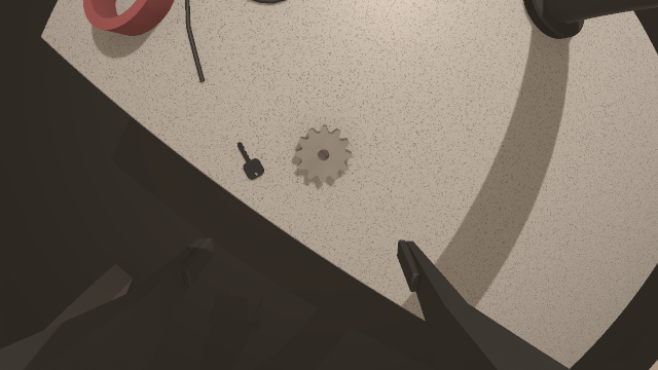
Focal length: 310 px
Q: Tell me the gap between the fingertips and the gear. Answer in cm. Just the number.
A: 20.2
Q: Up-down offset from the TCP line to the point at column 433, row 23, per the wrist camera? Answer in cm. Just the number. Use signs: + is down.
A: -13.2
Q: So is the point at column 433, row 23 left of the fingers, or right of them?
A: right
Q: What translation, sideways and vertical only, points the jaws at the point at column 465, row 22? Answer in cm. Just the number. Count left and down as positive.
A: (-15.1, -13.8)
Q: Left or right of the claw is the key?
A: left
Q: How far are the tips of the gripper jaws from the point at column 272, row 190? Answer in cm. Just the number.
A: 23.1
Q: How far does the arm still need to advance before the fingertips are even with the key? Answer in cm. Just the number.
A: 21.6
